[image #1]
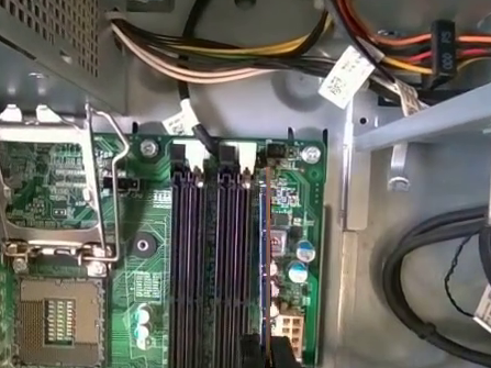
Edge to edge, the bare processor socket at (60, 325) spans 4.0 cm.
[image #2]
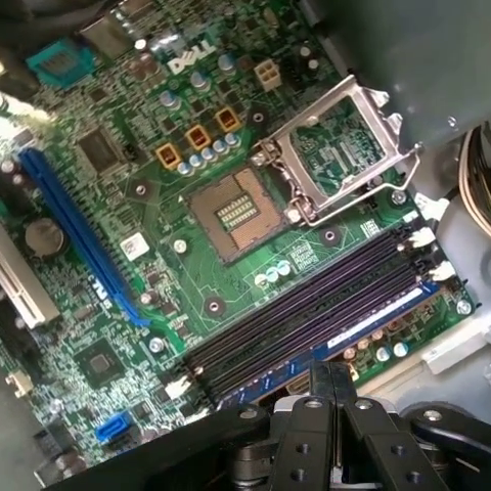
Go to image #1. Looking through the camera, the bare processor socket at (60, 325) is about 19.9 cm away.
